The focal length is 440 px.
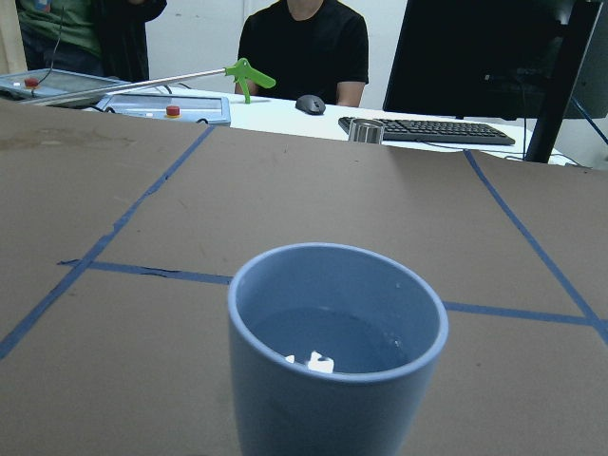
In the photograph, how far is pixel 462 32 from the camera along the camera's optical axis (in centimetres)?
69.7

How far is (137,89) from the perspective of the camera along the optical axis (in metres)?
1.11

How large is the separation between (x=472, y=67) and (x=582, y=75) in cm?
25.2

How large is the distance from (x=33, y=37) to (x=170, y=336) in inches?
64.90

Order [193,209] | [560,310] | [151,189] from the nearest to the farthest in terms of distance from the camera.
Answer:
[560,310], [193,209], [151,189]

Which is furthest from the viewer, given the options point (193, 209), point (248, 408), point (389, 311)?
point (193, 209)

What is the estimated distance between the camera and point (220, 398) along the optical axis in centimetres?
24.4

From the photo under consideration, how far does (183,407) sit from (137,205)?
255 millimetres

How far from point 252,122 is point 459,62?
54.2 centimetres

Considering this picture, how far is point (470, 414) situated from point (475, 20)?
640mm

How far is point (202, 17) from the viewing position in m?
2.42

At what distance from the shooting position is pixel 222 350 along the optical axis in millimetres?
276

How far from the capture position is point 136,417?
0.23 meters

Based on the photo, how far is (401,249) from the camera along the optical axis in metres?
0.41

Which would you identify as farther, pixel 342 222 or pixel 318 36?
pixel 318 36

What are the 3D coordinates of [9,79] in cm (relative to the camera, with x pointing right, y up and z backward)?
(-75.9, 37.7, -112.0)

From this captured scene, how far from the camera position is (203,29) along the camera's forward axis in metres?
2.44

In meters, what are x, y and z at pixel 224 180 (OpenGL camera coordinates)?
(-0.094, 0.053, -0.512)

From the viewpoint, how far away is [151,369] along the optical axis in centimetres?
25.7

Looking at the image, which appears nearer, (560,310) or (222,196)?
(560,310)

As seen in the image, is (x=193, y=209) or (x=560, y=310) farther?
(x=193, y=209)

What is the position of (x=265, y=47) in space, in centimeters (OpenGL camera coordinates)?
(-13.6, 61.8, -151.2)

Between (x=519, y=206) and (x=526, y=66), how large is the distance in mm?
362
